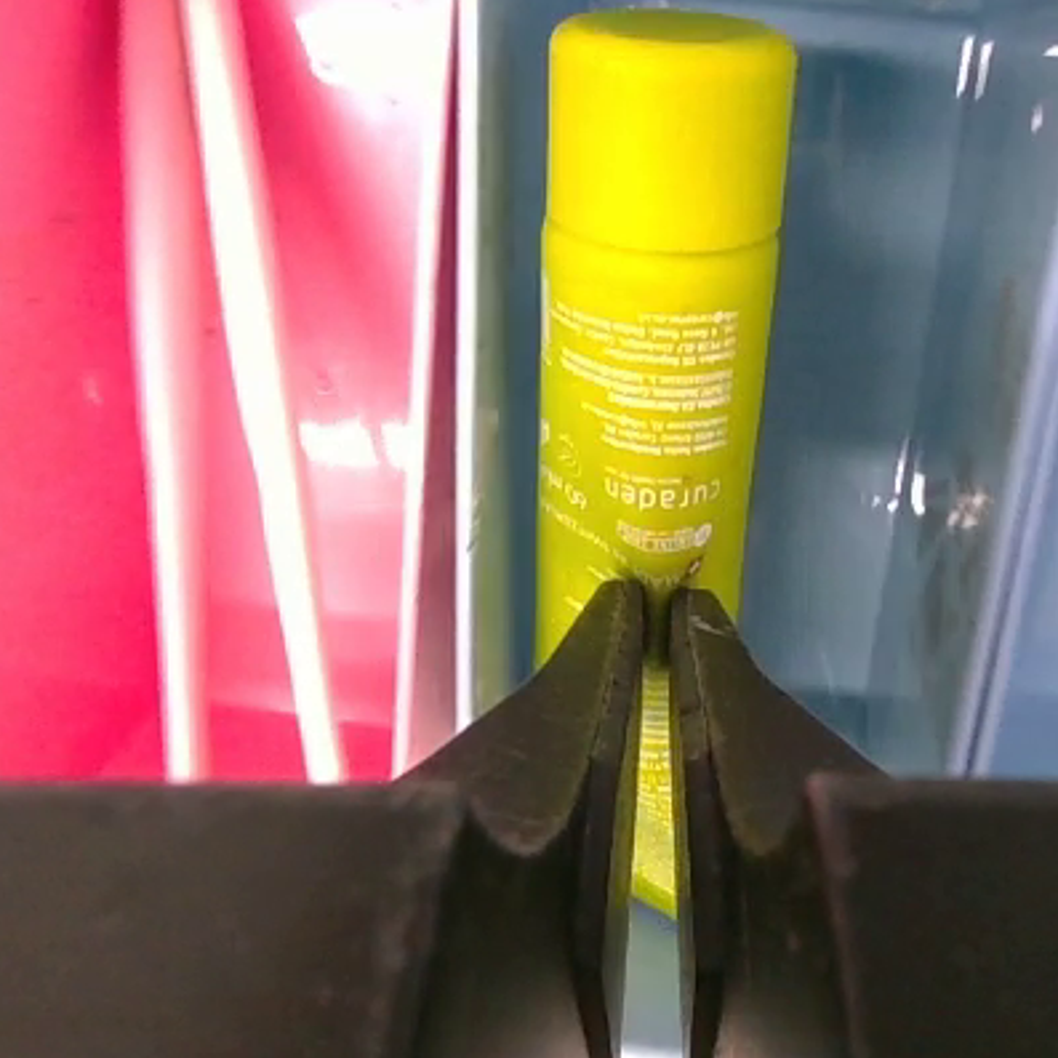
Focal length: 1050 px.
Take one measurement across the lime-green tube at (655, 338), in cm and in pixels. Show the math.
True size ~ 2.8 cm
Edge pixels: (541, 334), (765, 342)
Apparent size = sqrt((765 - 541)**2 + (342 - 334)**2) = 224 px
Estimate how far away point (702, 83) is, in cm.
10.7
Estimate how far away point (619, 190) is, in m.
0.11
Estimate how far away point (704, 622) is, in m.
0.12
